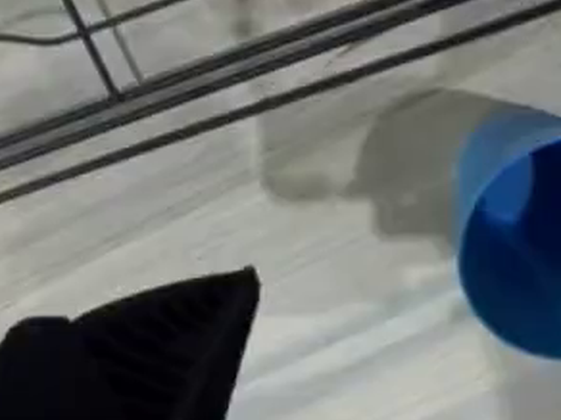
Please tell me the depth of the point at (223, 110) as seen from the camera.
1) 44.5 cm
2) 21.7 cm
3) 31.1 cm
3
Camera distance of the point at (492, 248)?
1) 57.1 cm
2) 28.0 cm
2
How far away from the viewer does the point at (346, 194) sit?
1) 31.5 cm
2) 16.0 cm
1
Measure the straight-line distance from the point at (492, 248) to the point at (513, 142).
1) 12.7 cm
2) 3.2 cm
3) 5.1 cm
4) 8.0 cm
4
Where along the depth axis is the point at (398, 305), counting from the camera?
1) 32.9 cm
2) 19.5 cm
1
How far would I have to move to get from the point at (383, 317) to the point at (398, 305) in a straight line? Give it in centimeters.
1.0 cm
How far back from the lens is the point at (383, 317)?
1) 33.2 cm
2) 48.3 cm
1
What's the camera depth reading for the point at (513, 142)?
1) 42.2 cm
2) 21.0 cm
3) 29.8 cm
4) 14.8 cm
2
